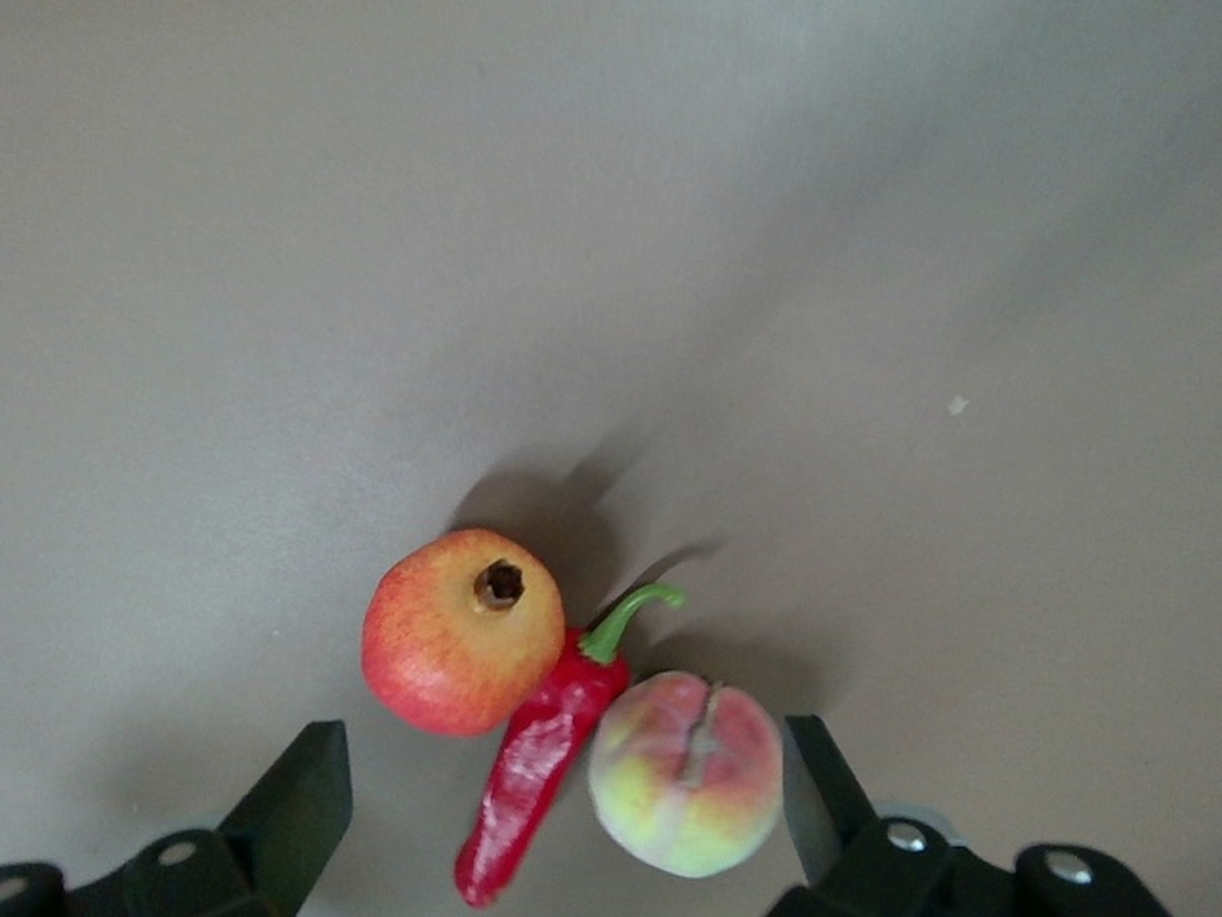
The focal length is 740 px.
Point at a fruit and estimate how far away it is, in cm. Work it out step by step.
Position in the image: (464, 619)
Opposite edges: (386, 705), (533, 558)
Span in pixels = √((533 − 386)² + (705 − 558)²) = 208 px
True span ≈ 7.4 cm
Distance = focal length × true span / span in pixels = 740 × 7.4 / 208 = 26.3 cm
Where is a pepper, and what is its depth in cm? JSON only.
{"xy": [548, 730], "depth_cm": 31.4}
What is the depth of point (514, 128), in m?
0.27
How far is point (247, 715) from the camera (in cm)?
36.6
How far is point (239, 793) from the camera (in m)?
0.38
